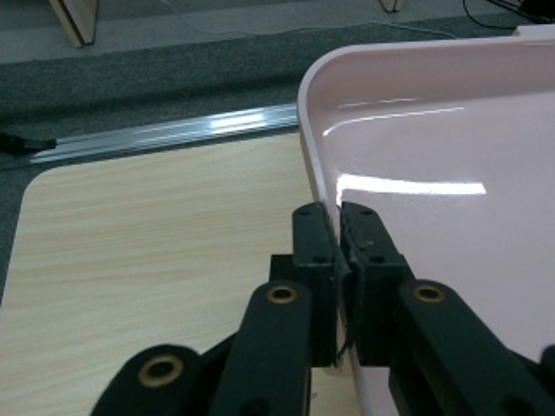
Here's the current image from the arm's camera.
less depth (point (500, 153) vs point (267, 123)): point (500, 153)
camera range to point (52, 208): 298 mm
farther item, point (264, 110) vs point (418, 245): point (264, 110)
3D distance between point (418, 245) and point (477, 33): 1561 mm
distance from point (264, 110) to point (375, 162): 1039 mm
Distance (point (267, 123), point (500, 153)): 988 mm
